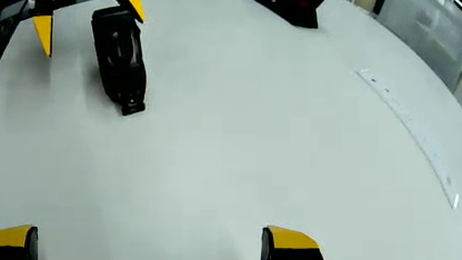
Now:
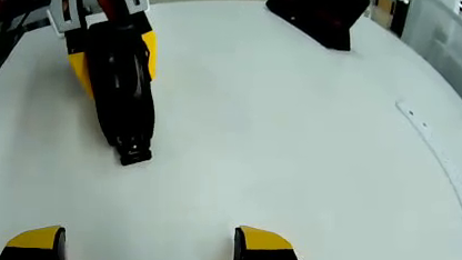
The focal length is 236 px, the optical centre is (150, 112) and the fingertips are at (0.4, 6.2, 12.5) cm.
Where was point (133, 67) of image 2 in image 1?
[130, 40]
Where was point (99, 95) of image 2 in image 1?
[105, 63]
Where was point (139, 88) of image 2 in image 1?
[134, 57]
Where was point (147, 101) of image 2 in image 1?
[141, 67]
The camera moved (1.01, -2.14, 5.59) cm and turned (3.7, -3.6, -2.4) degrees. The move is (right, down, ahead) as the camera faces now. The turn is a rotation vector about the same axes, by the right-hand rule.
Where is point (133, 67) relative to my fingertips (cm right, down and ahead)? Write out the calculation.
In image 1: (130, 40)
Lens distortion: too large to triangulate
Depth ≈ 16.7 cm
Right of the camera = (x − centre x) × depth ÷ focal length = (133 − 150) × 16.7 ÷ 236 = -1.2 cm
Down from the camera = (y − centre y) × depth ÷ focal length = (67 − 112) × 16.7 ÷ 236 = -3.2 cm
From the fingertips = (right, down, depth) − fingertips = (-1.2, -3.2, 16.7) − (0.4, 6.2, 12.5) = (-1.6, -9.4, 4.2) cm
Between the fingers? no
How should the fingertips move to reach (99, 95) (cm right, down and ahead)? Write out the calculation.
In image 1: (105, 63)
Lens distortion: small
Corrected for the turn = (105, 63) rotated by (-3.7, 3.6, 2.4) degrees = (122, 78)
Parallax in x = 122 − 99 = 23 px
Pixels from centre = 122 − 150 = -28 px
Depth = (focal length × move right − pixels from centre × move ahead) ÷ parallax = (236 × 1.01 − (-28) × 5.59) ÷ 23 = (238.36 − (-156.52)) ÷ 23 = 394.88 ÷ 23 = 17.2 cm
Right of the camera = (x − centre x) × depth ÷ focal length = (99 − 150) × 17.2 ÷ 236 = -3.7 cm
Down from the camera = (y − centre y) × depth ÷ focal length = (95 − 112) × 17.2 ÷ 236 = -1.2 cm
From the fingertips = (right, down, depth) − fingertips = (-3.7, -1.2, 17.2) − (0.4, 6.2, 12.5) = (-4.1, -7.4, 4.7) cm
Between the fingers? no
